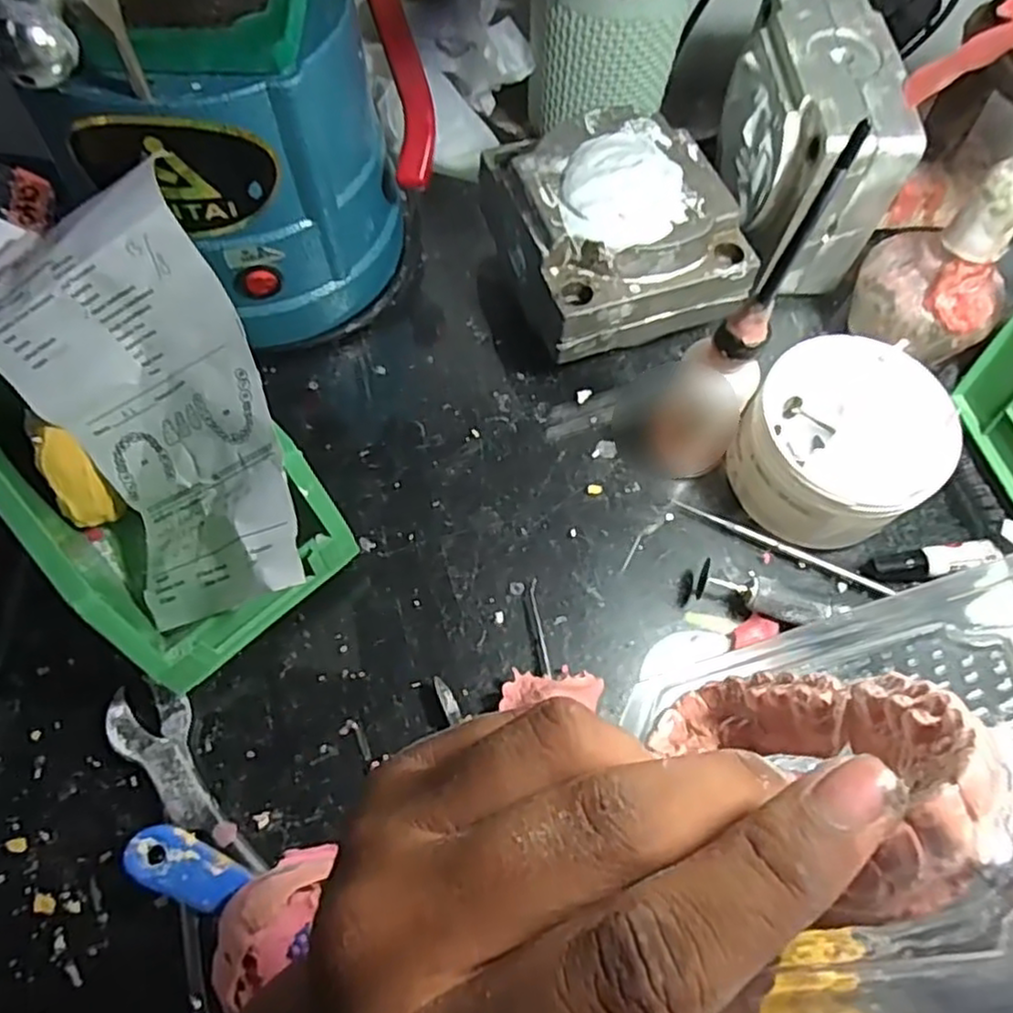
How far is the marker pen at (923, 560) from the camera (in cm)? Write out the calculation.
Edge pixels: (864, 575), (999, 549)
Actual size across the line of sight ≈ 7.0 cm
Size in the image = sqrt((999 - 864)^2 + (575 - 549)^2) = 137 px
Focal length ≈ 710 px
Depth = focal length * actual size / size in the image = 710 * 7.0 / 137 = 36.3 cm
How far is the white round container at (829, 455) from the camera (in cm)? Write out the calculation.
Edge pixels: (725, 455), (962, 453)
Actual size across the line of sight ≈ 12.0 cm
Size in the image = sqrt((962 - 725)^2 + (455 - 453)^2) = 237 px
Depth = focal length * actual size / size in the image = 710 * 12.0 / 237 = 35.9 cm
